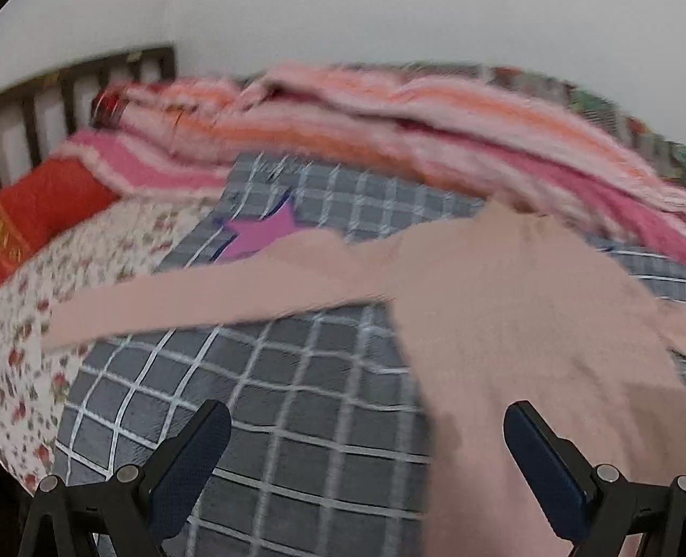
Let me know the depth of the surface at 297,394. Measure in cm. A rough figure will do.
23 centimeters.
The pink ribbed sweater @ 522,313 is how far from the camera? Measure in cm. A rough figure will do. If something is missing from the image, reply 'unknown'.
31 centimeters.
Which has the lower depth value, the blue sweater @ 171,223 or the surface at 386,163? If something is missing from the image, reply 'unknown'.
unknown
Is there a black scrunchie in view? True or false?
False.
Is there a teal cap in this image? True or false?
False.
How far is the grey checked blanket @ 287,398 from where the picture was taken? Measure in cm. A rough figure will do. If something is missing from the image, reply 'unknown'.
23 centimeters.
